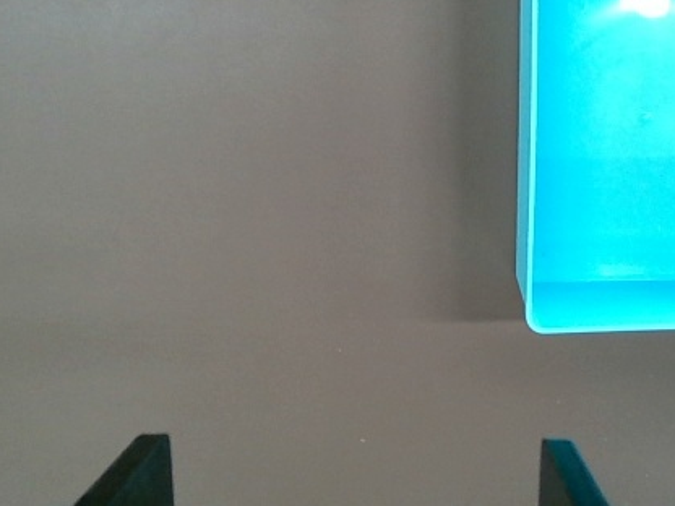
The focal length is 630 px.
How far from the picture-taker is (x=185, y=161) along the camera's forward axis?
0.580m

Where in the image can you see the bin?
(531, 127)

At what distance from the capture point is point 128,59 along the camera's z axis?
56.3 centimetres

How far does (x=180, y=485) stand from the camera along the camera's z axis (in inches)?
26.07

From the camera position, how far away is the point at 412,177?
561 millimetres

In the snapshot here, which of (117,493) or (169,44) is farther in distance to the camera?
(169,44)

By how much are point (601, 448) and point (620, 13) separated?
16.27 inches

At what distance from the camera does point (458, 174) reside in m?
0.558

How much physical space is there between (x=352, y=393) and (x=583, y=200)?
0.286 meters

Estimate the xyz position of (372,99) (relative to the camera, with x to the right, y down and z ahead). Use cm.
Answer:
(3.1, -13.5, 54.8)

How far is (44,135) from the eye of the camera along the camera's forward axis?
589 mm

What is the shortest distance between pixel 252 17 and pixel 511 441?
46.7cm

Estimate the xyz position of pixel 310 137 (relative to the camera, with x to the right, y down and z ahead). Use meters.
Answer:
(-0.023, -0.104, 0.561)

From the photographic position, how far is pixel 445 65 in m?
0.536

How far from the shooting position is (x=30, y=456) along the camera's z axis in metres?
0.673

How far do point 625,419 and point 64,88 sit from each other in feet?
1.999

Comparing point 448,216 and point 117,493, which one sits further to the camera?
point 448,216
